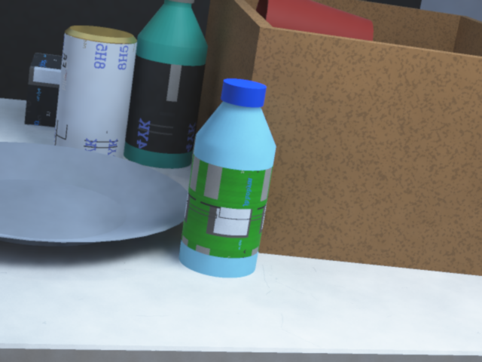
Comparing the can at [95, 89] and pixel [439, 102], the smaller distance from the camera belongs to pixel [439, 102].
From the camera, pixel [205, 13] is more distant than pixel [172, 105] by 18.8 in.
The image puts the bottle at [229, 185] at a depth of 24.7 in.
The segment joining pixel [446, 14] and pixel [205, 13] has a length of 16.0 in.
